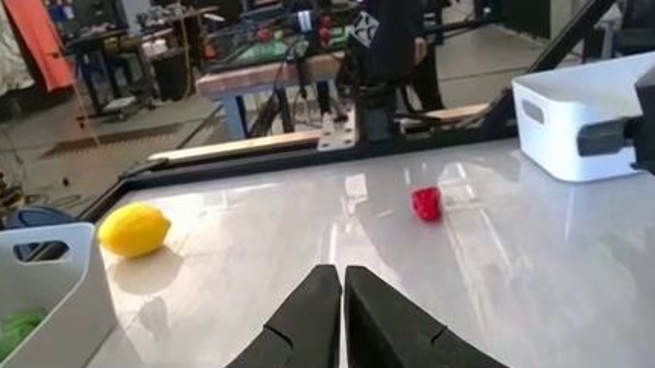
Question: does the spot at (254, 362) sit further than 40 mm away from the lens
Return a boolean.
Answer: True

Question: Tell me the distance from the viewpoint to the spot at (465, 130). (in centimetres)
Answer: ~62.8 cm

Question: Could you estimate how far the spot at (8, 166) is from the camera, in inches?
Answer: ~154.5 in

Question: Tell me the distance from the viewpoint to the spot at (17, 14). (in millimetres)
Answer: ~4299 mm

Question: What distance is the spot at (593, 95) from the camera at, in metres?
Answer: ~0.577 m

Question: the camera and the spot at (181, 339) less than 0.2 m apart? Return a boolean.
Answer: False

